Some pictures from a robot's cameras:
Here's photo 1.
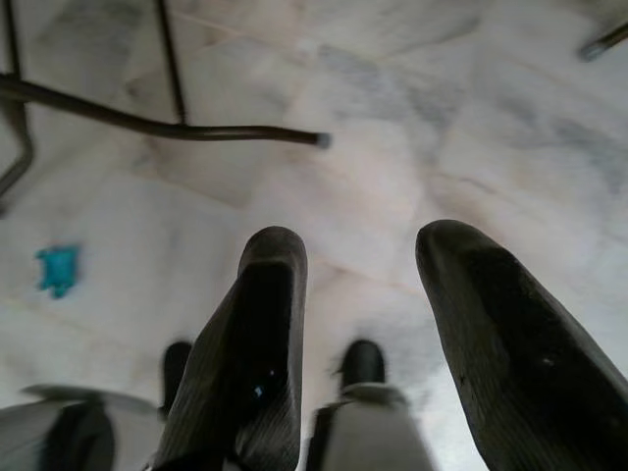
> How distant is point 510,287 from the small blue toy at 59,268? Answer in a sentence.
I'd say 29.9 in.
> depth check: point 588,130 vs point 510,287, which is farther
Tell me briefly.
Point 588,130.
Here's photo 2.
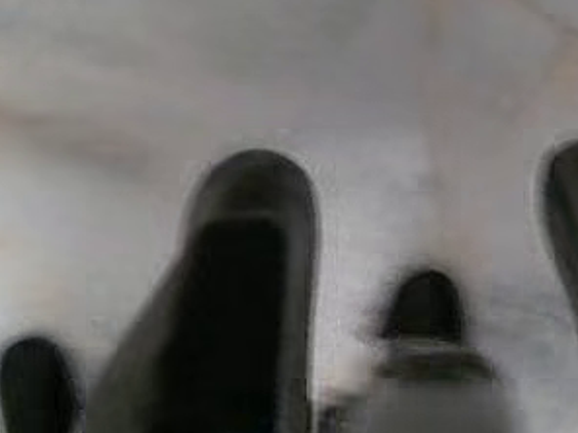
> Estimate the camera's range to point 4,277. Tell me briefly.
Somewhere near 27.0 in.
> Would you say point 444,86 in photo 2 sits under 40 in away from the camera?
Yes
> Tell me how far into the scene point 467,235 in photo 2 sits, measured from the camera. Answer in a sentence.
Its depth is about 25.1 in.
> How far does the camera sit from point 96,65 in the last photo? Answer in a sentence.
The camera is 26.8 in from point 96,65 in the last photo.
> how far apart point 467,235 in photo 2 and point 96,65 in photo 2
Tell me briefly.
Roughly 13.5 in.
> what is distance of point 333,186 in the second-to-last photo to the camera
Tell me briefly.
Maybe 25.9 in.
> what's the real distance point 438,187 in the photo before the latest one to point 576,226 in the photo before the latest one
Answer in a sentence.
It's about 8.8 in.
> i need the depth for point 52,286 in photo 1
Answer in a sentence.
I'd estimate 26.2 in.
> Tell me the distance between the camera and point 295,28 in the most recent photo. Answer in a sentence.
It's about 26.0 in away.
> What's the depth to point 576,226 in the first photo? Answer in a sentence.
Its depth is about 24.6 in.
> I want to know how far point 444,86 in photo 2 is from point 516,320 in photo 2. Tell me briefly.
Around 7.8 in.
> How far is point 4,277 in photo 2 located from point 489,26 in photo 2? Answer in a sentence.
I'd say 18.0 in.
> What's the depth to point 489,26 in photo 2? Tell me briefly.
Depth: 25.2 in.
